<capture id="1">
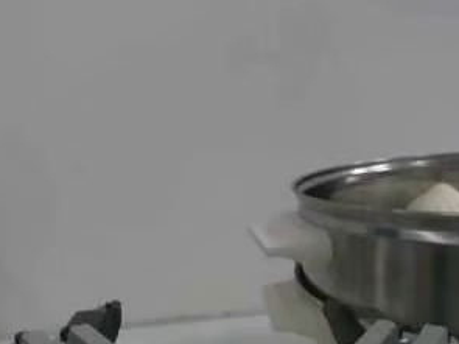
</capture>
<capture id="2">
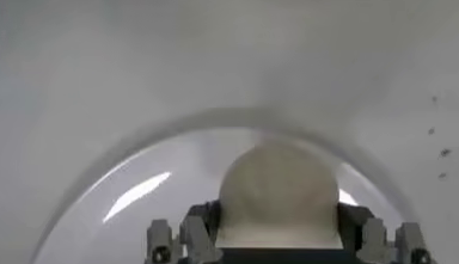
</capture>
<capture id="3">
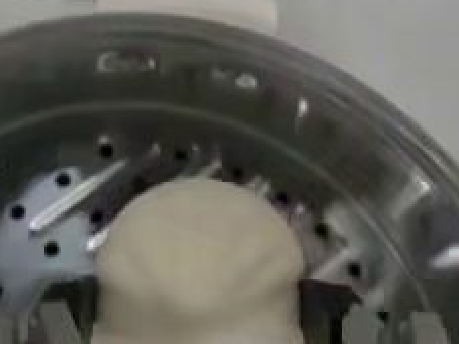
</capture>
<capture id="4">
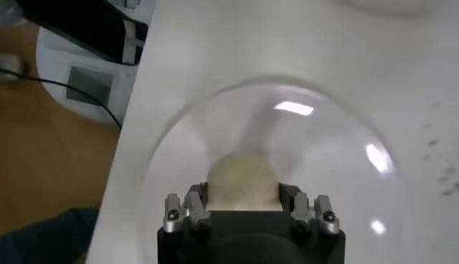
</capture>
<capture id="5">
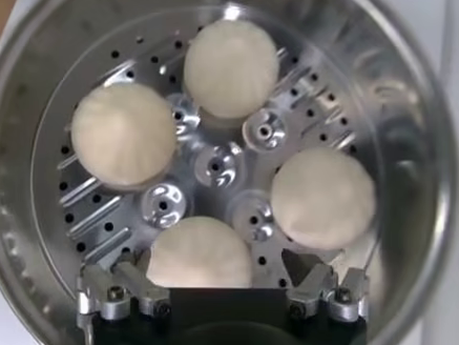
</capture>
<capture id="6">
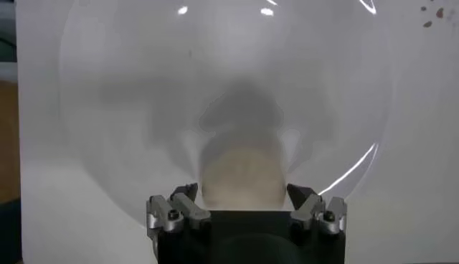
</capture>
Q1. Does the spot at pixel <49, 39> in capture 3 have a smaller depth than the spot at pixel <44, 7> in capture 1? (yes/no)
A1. yes

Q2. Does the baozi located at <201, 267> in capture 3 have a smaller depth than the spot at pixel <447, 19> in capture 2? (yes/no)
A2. yes

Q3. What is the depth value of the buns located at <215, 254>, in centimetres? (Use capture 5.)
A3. 24

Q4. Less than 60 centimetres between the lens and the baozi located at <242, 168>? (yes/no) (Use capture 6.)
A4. yes

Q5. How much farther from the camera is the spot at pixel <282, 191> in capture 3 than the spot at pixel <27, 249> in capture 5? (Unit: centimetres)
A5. 10

